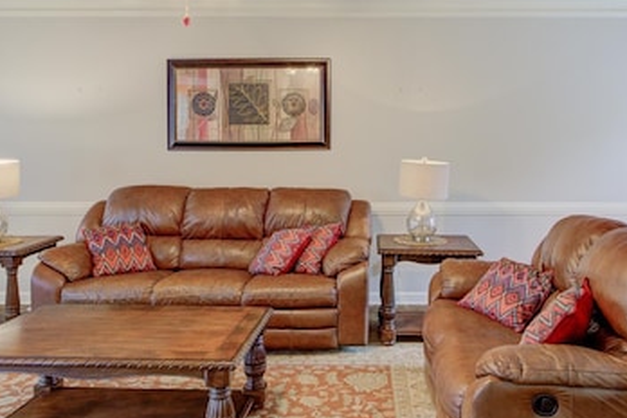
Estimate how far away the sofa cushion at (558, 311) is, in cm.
241.0
